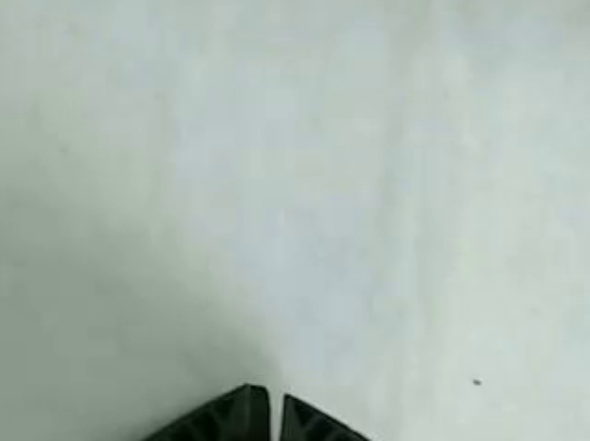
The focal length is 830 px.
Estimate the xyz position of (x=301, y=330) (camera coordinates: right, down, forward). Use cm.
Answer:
(0.1, 1.6, 12.3)

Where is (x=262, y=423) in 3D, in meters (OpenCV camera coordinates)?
(-0.005, 0.029, 0.119)

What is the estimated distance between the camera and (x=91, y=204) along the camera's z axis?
118 mm

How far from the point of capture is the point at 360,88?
12.4cm

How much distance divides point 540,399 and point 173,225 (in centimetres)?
6.3

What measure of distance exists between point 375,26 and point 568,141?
3.5 cm

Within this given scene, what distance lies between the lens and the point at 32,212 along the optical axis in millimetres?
117

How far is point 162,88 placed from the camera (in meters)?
0.119

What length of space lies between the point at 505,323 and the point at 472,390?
1.2 centimetres

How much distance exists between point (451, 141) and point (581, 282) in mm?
31

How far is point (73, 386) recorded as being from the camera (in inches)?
4.66

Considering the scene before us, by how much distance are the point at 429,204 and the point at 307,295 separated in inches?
0.90

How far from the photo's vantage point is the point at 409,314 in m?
0.126

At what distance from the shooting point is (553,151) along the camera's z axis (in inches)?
5.07

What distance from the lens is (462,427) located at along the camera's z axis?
12.8 cm

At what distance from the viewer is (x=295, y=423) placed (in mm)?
114

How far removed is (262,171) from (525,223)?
41mm

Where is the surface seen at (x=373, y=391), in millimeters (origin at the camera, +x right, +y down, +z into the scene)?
(12, 26, 125)
